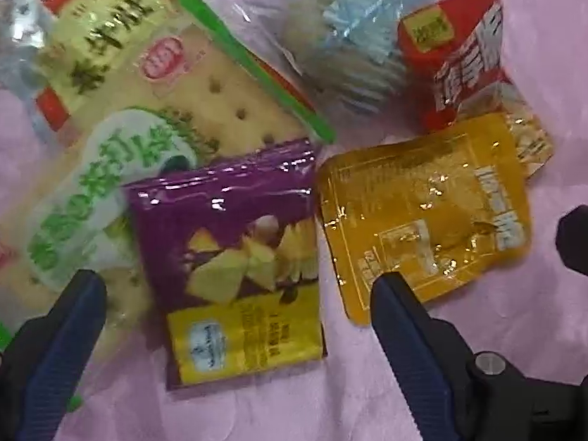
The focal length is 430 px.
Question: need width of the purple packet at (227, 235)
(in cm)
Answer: Best guess: 4.6 centimeters.

